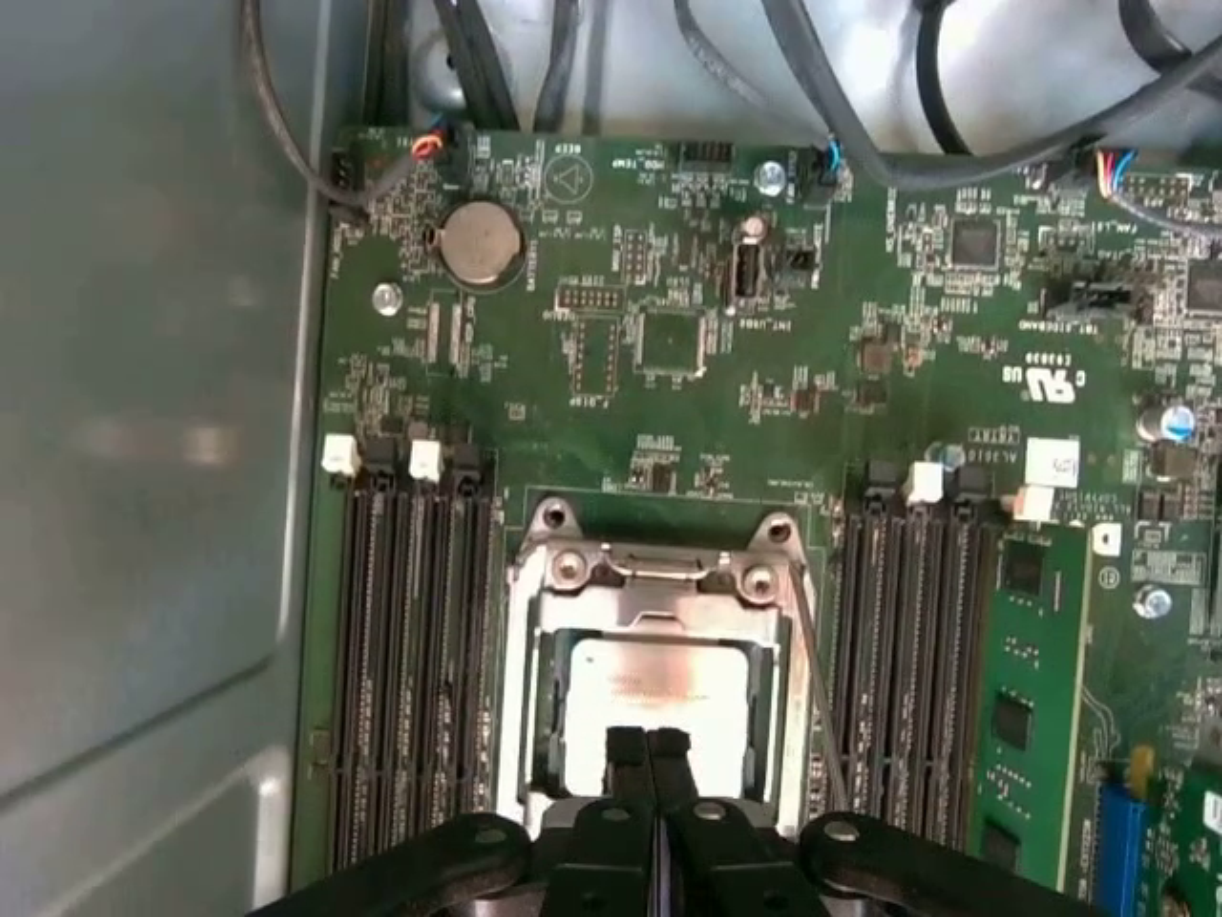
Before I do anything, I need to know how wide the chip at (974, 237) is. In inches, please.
0.5 in.
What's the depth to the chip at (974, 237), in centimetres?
18.7 cm.
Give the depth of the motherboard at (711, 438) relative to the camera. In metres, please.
0.189 m.
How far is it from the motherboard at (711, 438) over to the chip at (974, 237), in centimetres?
8.2 cm.
